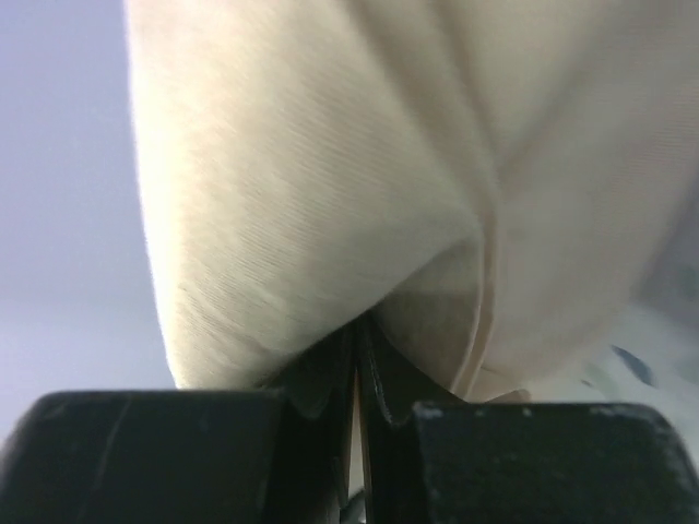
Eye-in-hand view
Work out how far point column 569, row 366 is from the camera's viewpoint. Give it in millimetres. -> 159 millimetres.
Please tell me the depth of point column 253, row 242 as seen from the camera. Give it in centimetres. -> 8.6 centimetres.
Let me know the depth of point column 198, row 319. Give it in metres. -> 0.091 metres.
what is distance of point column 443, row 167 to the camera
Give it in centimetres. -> 8.5 centimetres.
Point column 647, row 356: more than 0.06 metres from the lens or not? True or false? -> True.
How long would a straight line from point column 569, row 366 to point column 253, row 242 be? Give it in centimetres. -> 13.0 centimetres.
